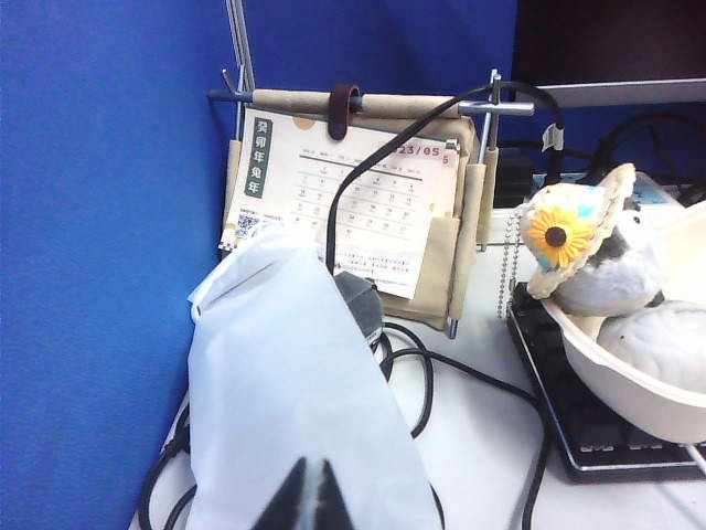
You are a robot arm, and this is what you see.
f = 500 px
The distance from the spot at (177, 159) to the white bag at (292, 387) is 18.3 cm.
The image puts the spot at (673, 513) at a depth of 23.5 cm.
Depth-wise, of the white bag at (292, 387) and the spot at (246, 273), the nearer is the white bag at (292, 387).
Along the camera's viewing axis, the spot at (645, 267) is 21.4 cm out.
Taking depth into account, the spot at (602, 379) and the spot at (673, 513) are 7.9 cm apart.
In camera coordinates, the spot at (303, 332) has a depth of 26.6 cm.
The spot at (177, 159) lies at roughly 33.2 cm from the camera.
